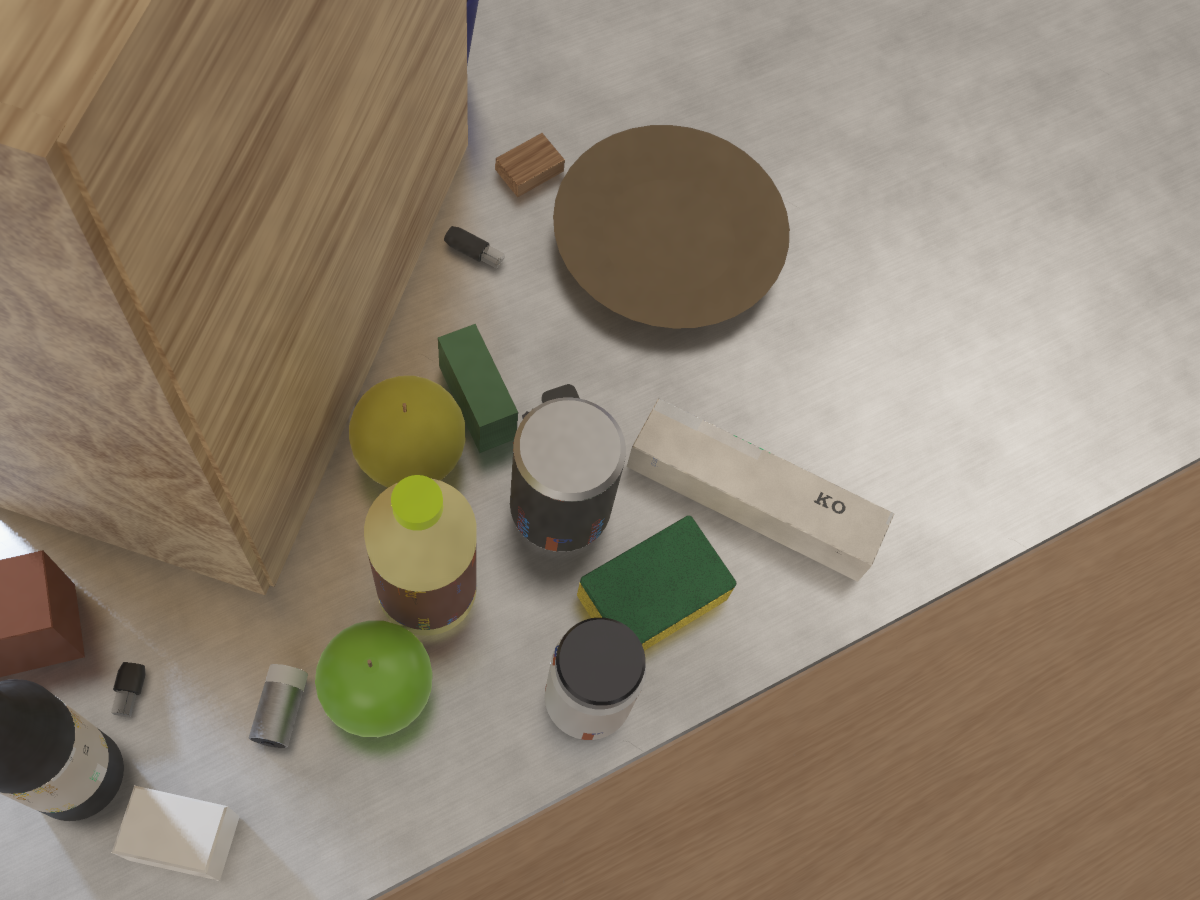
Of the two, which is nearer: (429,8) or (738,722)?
(429,8)

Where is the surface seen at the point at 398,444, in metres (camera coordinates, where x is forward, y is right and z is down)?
(0.897, -0.137, -0.004)

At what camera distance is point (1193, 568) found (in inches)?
66.13

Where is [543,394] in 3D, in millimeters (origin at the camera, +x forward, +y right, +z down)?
(994, -42, -42)

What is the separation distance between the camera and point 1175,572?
167.5 cm

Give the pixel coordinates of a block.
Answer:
[529,164]

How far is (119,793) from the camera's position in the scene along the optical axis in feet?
2.820

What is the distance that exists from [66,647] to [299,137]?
0.393 m

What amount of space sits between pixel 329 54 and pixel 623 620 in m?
0.414

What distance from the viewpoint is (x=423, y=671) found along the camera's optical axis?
0.854 m

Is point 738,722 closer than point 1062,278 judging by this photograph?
No

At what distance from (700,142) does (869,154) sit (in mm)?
148

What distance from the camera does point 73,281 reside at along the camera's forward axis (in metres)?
0.536

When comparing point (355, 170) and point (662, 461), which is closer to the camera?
point (355, 170)

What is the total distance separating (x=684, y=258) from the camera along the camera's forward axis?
1051 millimetres

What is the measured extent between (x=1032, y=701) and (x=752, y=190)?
83.4 cm

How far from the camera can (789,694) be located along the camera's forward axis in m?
1.571

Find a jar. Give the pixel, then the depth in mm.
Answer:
(594, 678), 809 mm

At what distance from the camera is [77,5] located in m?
0.476
